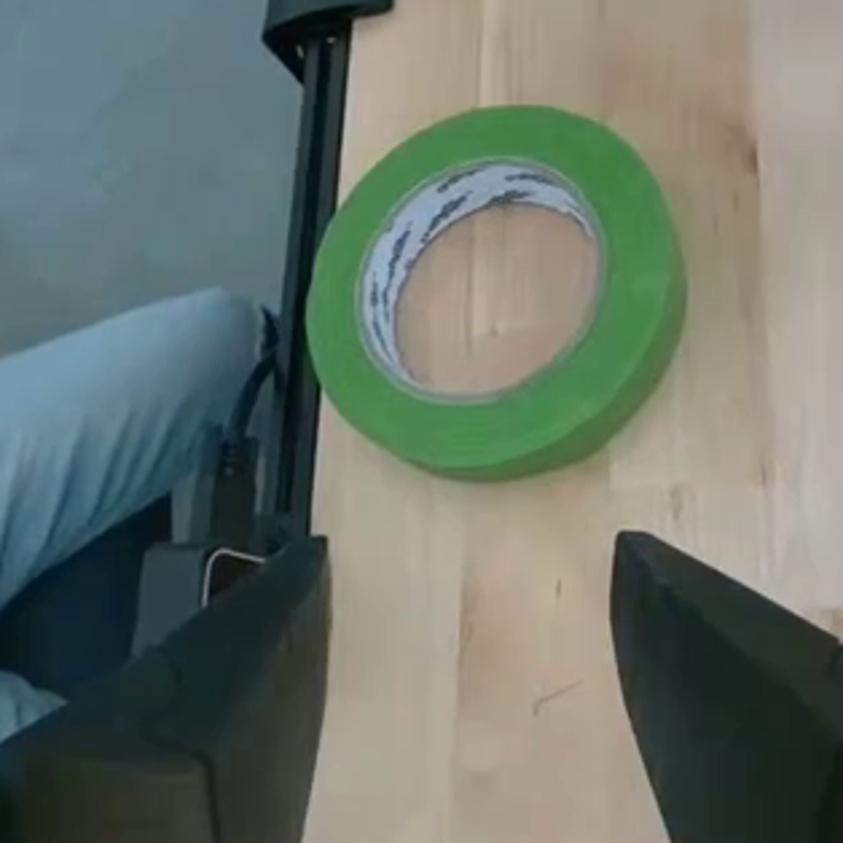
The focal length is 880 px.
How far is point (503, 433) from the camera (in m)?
0.256
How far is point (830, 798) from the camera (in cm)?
6.2
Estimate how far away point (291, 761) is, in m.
0.081
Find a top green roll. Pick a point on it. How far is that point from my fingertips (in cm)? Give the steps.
Where the fingertips would meet: at (481, 570), depth ≈ 10.9 cm
Top green roll: at (506, 157), depth ≈ 28.2 cm
Forward = object depth - fingertip depth = 28.2 - 10.9 = 17.3 cm
Right of the fingertips ≈ 2.5 cm
Down from the fingertips ≈ -10.4 cm
Distance = sqrt(forward^2 + right^2 + down^2) = sqrt(17.3^2 + 2.5^2 + (-10.4)^2) = 20.3 cm
